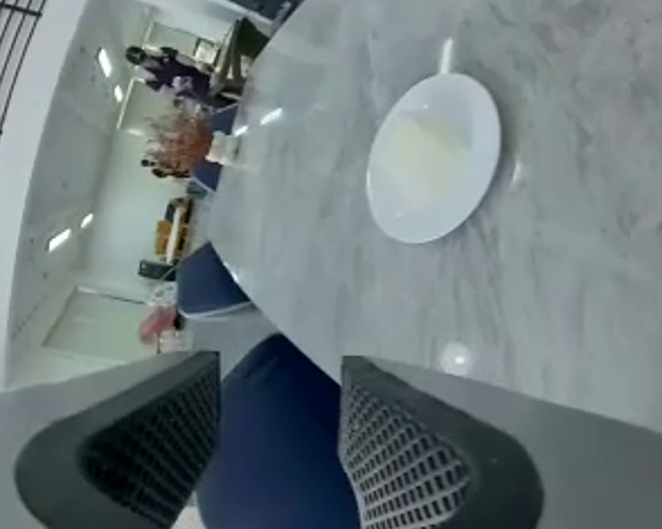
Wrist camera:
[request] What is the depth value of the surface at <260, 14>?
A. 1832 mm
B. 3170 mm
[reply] B
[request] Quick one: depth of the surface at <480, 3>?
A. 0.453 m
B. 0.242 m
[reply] B
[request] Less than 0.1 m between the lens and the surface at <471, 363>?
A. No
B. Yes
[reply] A
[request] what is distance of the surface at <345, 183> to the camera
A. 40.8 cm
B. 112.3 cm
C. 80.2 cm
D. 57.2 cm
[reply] A
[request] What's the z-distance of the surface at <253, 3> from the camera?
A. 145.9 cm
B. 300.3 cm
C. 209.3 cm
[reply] B
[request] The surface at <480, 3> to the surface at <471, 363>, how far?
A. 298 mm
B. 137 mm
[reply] A
